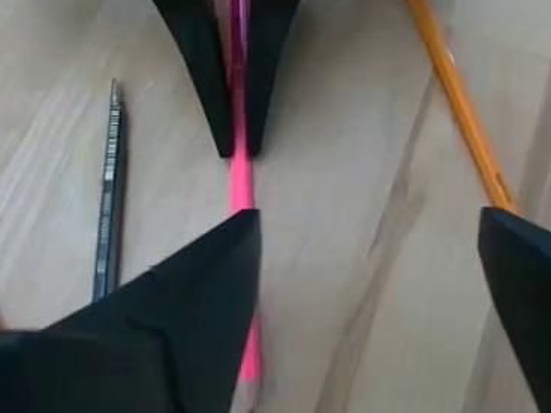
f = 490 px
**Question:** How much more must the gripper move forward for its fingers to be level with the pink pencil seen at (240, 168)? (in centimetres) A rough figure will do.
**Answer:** Around 7 centimetres forward.

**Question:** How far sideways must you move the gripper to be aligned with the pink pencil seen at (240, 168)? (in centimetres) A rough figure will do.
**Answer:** 4 centimetres left, more or less.

